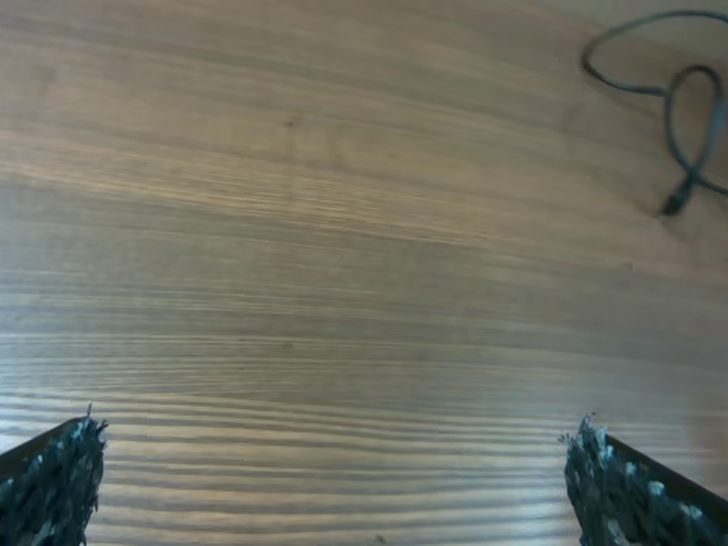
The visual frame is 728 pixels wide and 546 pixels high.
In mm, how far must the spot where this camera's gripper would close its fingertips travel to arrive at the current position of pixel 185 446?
172

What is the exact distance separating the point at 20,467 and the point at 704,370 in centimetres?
45.3

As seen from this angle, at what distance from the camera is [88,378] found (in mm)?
236

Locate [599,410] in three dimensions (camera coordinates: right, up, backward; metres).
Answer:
(0.159, -0.093, -0.337)

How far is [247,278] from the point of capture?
293mm

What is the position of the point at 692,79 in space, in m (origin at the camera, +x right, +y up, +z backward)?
(0.433, 0.256, -0.665)

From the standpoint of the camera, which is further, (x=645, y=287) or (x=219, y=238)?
(x=645, y=287)

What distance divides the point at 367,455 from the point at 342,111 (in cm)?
26.4

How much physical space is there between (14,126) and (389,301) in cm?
25.6

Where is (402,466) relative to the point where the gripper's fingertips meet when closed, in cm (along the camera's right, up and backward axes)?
(2.6, -7.2, -17.5)

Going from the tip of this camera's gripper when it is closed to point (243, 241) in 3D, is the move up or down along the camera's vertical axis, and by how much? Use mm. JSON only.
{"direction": "up", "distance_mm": 53}

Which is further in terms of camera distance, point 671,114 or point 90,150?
point 671,114

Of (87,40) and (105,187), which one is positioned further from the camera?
(87,40)

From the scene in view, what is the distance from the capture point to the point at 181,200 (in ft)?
0.995

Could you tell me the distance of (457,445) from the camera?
0.288m

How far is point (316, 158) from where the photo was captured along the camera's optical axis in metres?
0.360

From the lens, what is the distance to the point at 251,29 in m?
0.409

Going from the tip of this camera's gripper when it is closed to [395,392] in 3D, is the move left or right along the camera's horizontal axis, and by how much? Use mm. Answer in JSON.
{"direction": "right", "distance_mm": 23}

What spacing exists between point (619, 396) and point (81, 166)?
0.386m

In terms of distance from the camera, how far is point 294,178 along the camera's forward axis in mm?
344

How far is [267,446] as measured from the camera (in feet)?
0.821

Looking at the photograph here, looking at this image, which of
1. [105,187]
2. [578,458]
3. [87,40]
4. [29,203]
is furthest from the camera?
[87,40]

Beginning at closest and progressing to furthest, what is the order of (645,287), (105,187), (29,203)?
(29,203) → (105,187) → (645,287)

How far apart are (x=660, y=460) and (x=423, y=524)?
0.182 meters

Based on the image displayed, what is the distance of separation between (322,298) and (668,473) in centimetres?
24.1

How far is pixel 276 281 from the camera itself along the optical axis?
29.9 cm

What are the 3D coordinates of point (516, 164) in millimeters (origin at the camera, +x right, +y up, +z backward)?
(134, 96, -440)
